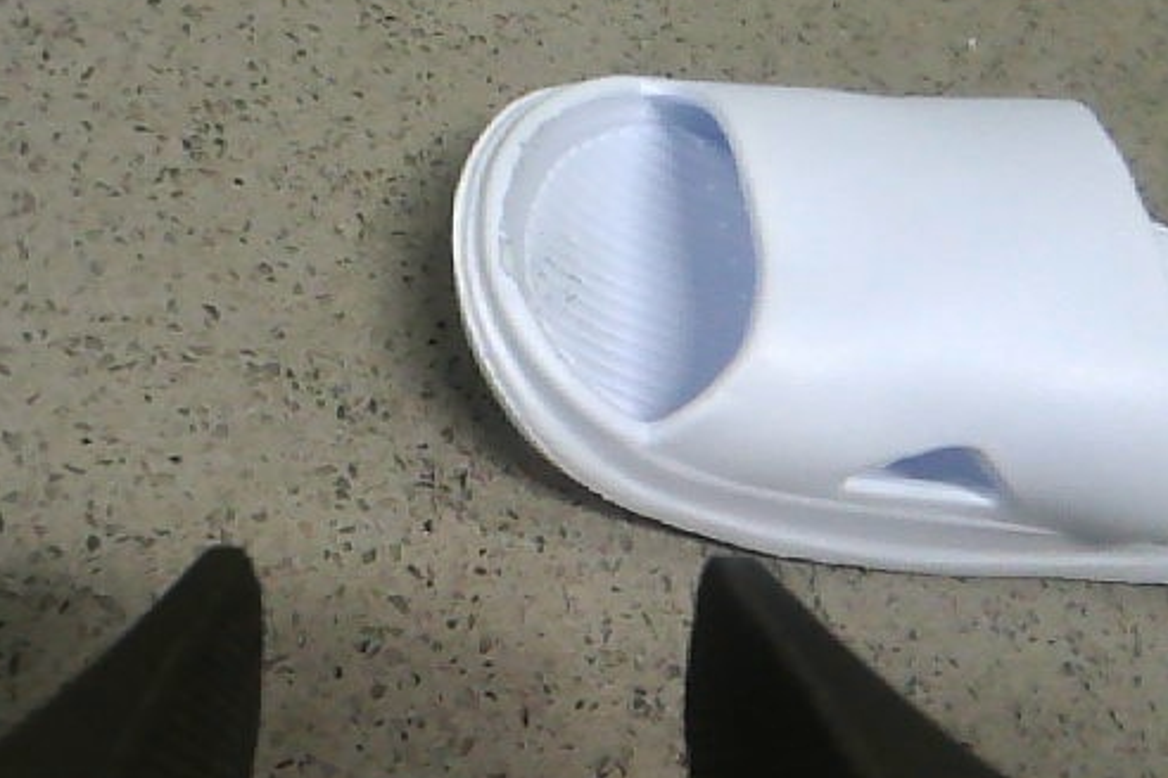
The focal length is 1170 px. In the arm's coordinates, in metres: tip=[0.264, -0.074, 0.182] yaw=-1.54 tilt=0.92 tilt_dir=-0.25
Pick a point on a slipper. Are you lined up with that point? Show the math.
Slipper: pixel (832, 326)
Where the gripper would land if lowered straight down: (297, 742)
Error right in the picture ≈ 0.072 m
Error up in the picture ≈ 0.064 m
Picture right, in the arm's axes = (cos(yaw), sin(yaw)) = (cos(-1.54), sin(-1.54)) = (0.031, -1.000)
Picture up, in the arm's axes = (-sin(yaw), cos(yaw)) = (1.000, 0.031)
Move = error right · picture right + error up · picture up = 0.072 · (0.031, -1.000) + 0.064 · (1.000, 0.031) = (0.066, -0.070) m
Goal = tip + move = (0.264, -0.074) + (0.066, -0.070) = (0.330, -0.144) m
Length of the move = √(0.066² + (-0.070)²) = 0.096 m
Lined up (within 0.02 m)? 0.096 ≥ 0.02, so no
